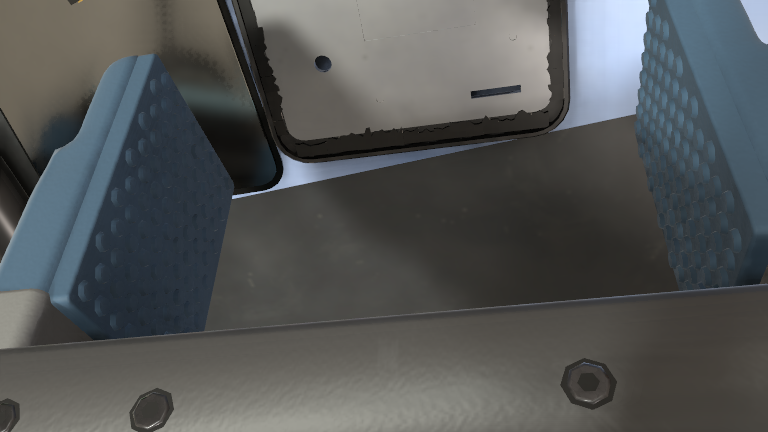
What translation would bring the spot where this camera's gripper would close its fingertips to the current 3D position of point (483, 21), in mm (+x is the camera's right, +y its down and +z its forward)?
(18, -21, 24)

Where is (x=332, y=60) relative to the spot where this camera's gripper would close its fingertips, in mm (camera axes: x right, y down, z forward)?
(-17, -14, 32)

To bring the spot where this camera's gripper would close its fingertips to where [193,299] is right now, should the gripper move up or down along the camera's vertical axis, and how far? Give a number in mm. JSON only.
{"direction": "down", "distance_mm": 39}

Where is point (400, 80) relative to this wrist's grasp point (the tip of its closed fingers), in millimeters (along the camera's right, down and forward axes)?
(-1, -9, 34)

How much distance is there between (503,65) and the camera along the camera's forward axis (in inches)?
6.26

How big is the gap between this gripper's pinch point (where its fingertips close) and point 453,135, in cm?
4.3

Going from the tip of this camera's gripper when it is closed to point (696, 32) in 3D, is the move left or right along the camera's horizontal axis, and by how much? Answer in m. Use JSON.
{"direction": "right", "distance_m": 0.040}

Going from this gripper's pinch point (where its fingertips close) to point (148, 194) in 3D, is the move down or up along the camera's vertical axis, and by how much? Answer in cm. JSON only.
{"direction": "down", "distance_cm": 2.0}

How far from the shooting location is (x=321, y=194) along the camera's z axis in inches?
7.58

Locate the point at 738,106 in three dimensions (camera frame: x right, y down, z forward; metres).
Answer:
(0.045, -0.014, 0.086)

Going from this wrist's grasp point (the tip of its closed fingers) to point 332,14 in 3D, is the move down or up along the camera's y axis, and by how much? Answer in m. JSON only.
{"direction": "up", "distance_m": 0.023}

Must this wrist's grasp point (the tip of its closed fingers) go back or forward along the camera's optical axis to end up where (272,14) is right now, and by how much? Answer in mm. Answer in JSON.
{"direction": "forward", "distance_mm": 27}

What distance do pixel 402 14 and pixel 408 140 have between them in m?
0.03

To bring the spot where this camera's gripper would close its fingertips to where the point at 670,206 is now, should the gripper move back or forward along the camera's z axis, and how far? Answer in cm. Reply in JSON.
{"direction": "back", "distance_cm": 1.9}

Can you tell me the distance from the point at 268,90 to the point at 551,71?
0.07 metres

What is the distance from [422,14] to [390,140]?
0.03 m

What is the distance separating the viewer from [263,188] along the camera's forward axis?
190 mm

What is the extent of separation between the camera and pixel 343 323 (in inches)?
2.79

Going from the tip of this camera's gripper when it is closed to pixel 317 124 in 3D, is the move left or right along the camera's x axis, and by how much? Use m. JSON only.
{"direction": "left", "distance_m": 0.021}

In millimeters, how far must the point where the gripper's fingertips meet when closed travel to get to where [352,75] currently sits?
38
